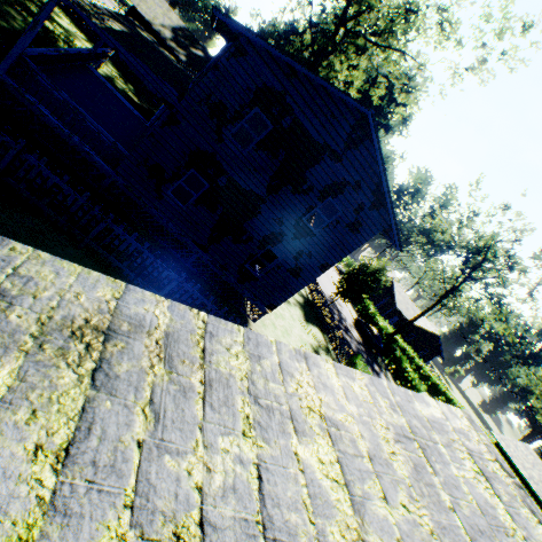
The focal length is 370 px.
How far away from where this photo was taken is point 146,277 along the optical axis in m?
13.6

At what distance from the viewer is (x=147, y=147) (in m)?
14.0

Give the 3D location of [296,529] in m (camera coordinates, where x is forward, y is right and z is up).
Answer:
(2.13, 0.13, -1.44)

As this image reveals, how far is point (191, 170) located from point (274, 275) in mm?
6490

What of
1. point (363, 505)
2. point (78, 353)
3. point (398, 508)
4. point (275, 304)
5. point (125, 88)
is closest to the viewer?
point (78, 353)

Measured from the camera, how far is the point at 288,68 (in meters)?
13.4

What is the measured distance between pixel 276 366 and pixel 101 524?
183cm

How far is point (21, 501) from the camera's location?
1.50 meters

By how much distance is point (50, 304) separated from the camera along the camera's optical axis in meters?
2.37

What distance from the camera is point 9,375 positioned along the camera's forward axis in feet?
6.10

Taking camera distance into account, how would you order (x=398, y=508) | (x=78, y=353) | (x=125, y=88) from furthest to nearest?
(x=125, y=88), (x=398, y=508), (x=78, y=353)

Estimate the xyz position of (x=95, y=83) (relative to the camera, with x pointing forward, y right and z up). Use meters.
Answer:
(19.86, -10.11, 10.85)

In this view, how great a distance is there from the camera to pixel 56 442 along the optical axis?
5.72 feet

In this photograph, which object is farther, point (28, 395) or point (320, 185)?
point (320, 185)

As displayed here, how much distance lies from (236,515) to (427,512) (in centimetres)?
162

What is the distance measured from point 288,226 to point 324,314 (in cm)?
1687

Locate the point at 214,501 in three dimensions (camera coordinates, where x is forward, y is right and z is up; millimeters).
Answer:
(1982, -307, -1217)

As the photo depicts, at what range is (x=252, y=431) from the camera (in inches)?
98.5

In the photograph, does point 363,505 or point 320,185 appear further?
point 320,185

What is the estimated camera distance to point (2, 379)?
5.97 feet

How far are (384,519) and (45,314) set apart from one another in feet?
8.52

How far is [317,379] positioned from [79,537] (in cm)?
225

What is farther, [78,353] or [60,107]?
[60,107]
